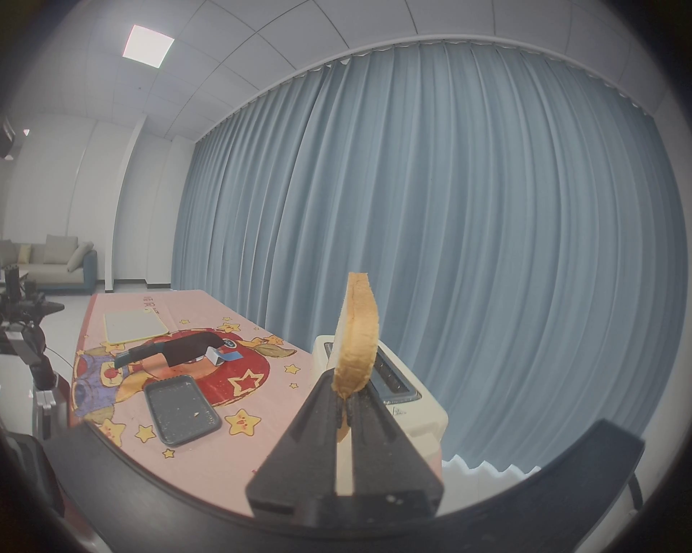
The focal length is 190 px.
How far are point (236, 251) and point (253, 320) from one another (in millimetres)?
659

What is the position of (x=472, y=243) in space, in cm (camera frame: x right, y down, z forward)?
(57.7, -14.7, 75.2)

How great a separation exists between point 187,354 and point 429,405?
19.46 inches

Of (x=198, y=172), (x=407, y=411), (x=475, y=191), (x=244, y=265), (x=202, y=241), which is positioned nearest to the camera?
(x=407, y=411)

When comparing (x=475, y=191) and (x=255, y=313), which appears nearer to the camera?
(x=475, y=191)

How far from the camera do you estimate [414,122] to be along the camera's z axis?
81.5 centimetres

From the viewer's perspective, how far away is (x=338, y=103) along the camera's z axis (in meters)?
1.039

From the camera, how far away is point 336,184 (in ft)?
3.552

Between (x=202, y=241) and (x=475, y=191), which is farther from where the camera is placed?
(x=202, y=241)

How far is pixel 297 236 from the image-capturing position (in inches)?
48.30

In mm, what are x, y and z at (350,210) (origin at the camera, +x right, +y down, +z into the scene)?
(22, -370, 1023)

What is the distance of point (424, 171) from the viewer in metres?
0.844

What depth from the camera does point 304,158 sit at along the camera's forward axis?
3.786 feet

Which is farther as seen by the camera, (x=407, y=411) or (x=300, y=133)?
(x=300, y=133)

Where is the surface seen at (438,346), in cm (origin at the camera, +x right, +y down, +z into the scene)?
(44.1, 33.9, 81.3)

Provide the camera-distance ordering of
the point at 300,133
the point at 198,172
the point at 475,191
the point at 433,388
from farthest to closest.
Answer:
the point at 198,172, the point at 300,133, the point at 433,388, the point at 475,191

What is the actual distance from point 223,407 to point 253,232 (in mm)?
1418

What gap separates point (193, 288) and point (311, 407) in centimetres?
291.9

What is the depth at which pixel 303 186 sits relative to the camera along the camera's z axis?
3.877 feet

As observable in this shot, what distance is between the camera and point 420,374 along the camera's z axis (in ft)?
2.774

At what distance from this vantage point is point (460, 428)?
0.736m

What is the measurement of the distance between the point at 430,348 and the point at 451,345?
10.1cm

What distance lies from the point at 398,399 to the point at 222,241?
6.782 feet
